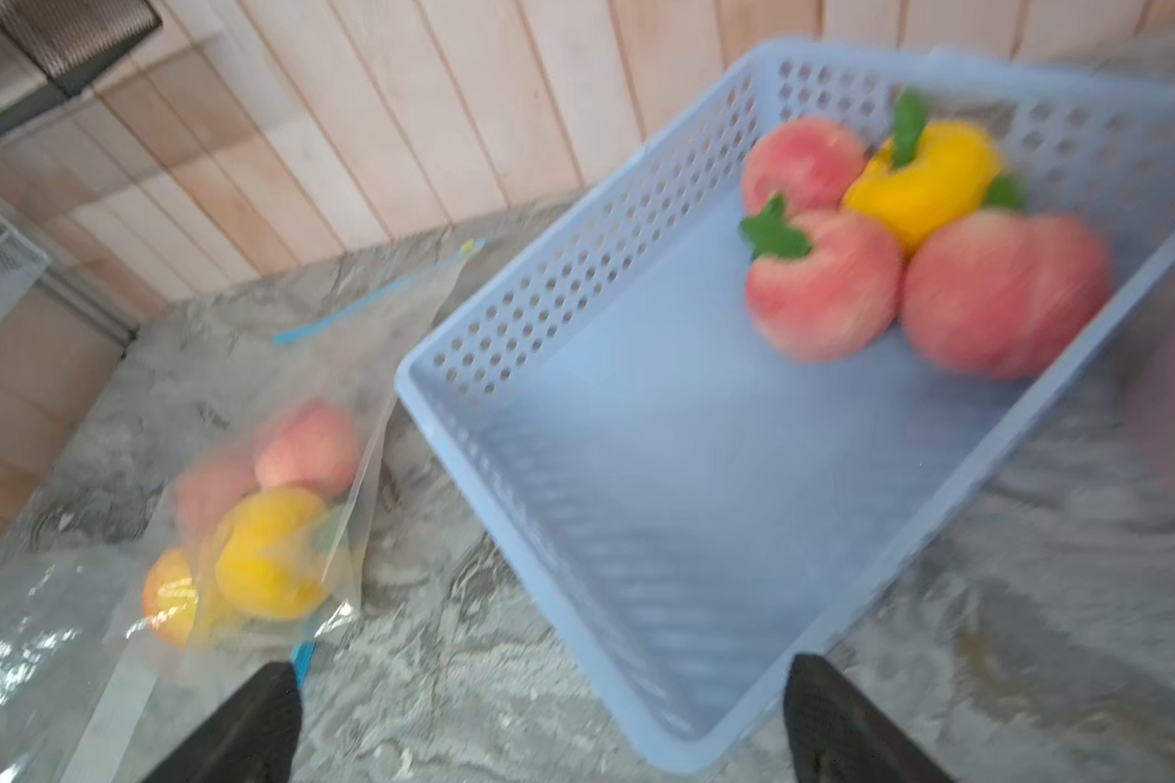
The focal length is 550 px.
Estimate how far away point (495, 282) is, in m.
0.353
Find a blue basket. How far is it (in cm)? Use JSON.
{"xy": [706, 492], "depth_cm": 30.6}
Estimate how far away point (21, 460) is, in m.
0.697
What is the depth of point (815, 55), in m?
0.347
